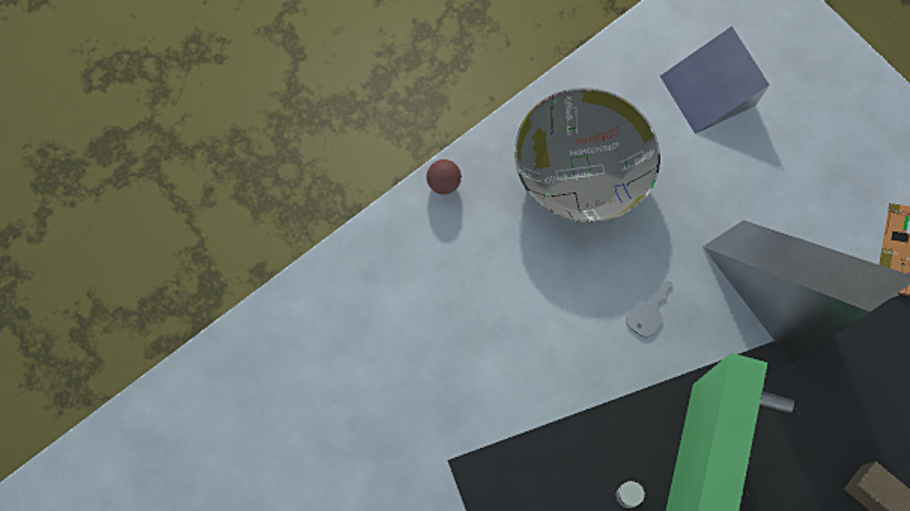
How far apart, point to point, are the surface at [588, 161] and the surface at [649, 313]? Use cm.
15 cm
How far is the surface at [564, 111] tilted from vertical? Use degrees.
34 deg
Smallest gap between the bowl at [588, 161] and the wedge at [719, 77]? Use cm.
6 cm
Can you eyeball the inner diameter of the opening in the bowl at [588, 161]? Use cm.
12 cm
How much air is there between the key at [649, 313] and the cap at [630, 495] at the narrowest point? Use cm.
12 cm
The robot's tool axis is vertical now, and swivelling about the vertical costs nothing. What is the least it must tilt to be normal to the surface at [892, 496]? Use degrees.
0 deg
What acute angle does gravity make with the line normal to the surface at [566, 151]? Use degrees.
0 deg
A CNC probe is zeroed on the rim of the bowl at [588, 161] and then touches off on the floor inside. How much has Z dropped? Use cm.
4 cm
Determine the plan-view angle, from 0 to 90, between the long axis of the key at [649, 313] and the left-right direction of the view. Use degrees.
53 deg
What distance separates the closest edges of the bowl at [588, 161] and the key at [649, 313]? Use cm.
7 cm
